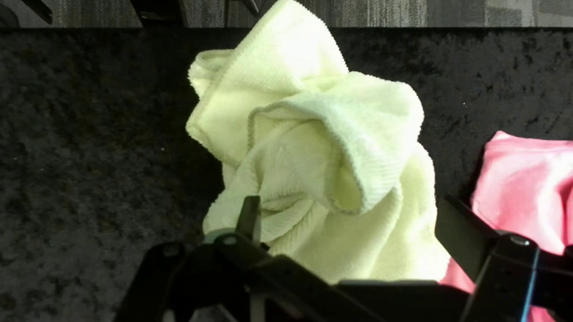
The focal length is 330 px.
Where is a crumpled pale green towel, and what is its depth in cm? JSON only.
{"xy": [313, 134], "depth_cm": 17.3}
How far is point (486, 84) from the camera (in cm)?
27.1
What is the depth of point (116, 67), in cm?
21.3
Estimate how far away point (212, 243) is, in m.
0.12
